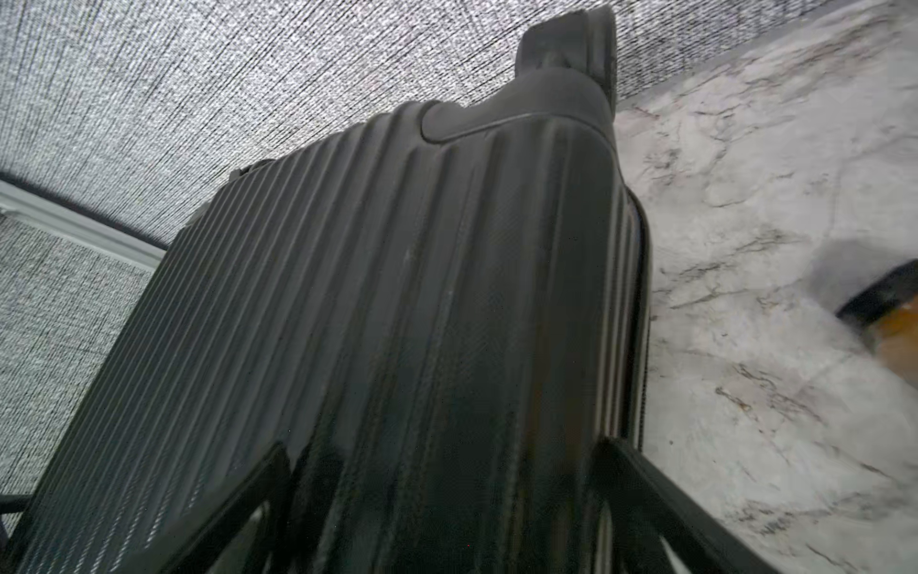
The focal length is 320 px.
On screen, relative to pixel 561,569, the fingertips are higher.
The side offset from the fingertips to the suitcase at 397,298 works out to 0.02 m left.
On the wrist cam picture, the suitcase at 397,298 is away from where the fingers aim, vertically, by 0.04 m up.
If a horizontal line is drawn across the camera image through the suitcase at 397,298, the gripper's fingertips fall below it.
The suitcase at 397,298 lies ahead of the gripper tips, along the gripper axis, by 0.03 m.
